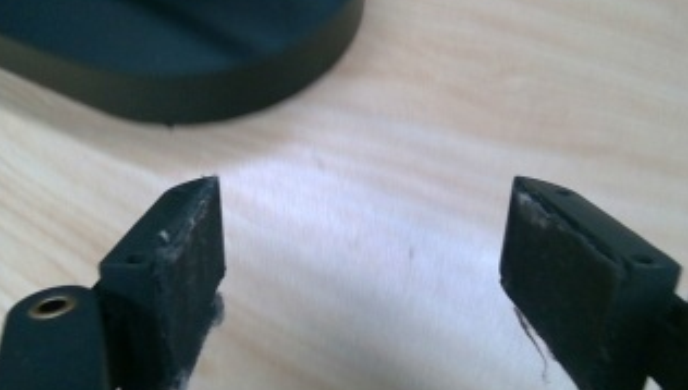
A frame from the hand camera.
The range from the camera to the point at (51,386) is 52 millimeters.
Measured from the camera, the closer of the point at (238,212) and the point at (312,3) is the point at (238,212).
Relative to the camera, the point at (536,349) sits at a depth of 149 millimeters.
